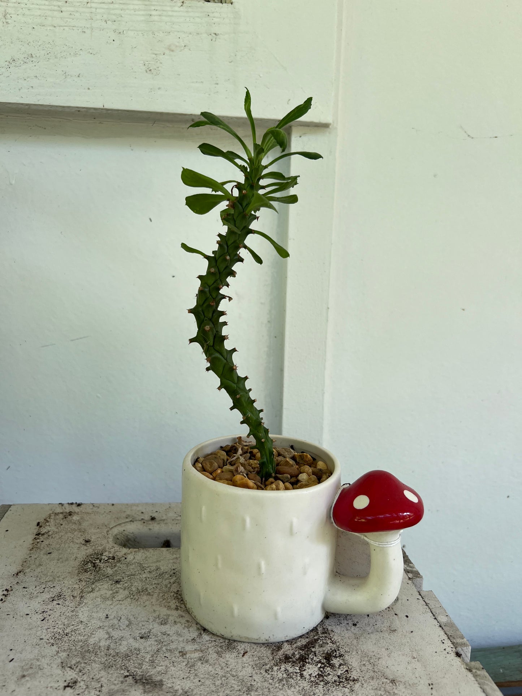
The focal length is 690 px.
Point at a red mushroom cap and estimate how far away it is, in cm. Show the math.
Pixel: (376, 505)
Endpoints: (332, 506), (422, 502)
Span in pixels = √((422 − 332)² + (506 − 502)²) = 90 px
True span ≈ 4.7 cm
Distance from the camera = focal length × true span / span in pixels = 690 × 4.7 / 90 = 36.0 cm
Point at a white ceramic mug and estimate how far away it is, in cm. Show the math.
Pixel: (271, 554)
Endpoints: (183, 521), (394, 599)
Span in pixels = √((394 − 183)² + (599 − 521)²) = 225 px
True span ≈ 11.8 cm
Distance from the camera = focal length × true span / span in pixels = 690 × 11.8 / 225 = 36.2 cm
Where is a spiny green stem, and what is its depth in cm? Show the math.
Pixel: (216, 326)
Endpoints: (222, 211), (262, 476)
Span in pixels = √((262 − 222)² + (476 − 211)²) = 268 px
True span ≈ 14.3 cm
Distance from the camera = focal length × true span / span in pixels = 690 × 14.3 / 268 = 36.8 cm
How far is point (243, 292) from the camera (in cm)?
54.9
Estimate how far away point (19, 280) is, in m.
0.531
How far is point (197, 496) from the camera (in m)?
0.369
